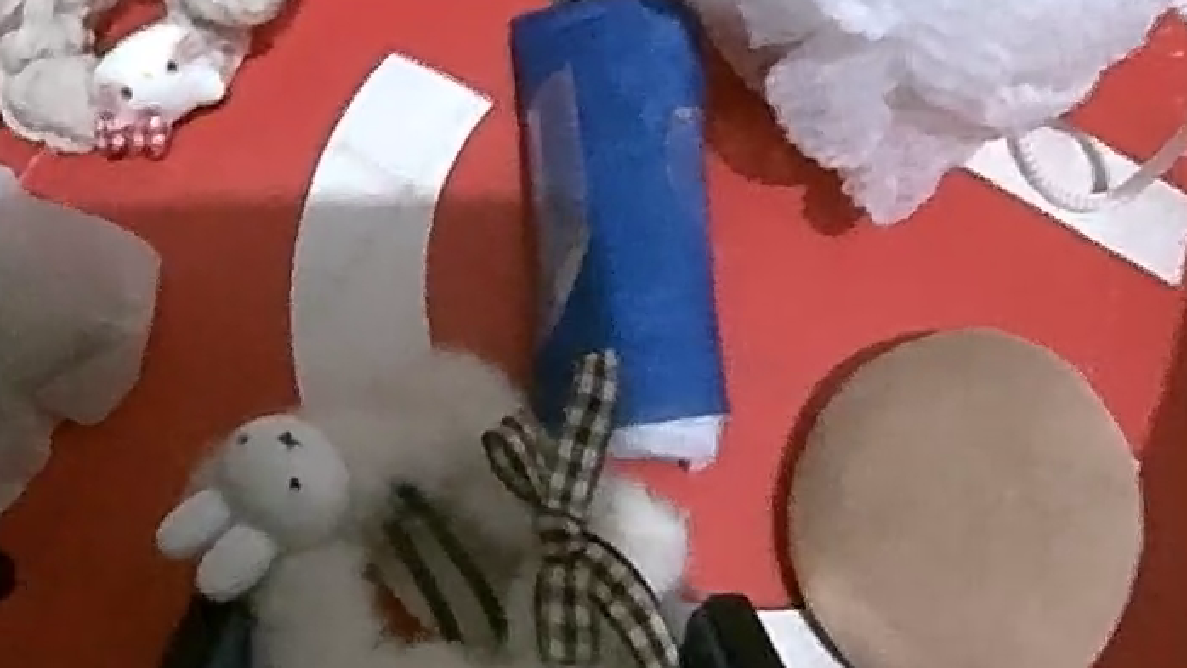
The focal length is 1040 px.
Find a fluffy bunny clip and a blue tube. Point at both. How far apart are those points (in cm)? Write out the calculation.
Fluffy bunny clip: at (267, 498), depth: about 12.3 cm
Blue tube: at (607, 68), depth: about 14.8 cm
Offset in the image plane: about 7.4 cm
Depth offset = 14.8 - 12.3 = 2.5 cm
Straight-line distance = sqrt(offset in the image plane^2 + depth offset^2) = sqrt(7.4^2 + 2.5^2) = 7.8 cm
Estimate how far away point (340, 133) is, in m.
0.161
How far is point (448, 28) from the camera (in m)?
0.170
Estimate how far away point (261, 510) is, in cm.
12.3
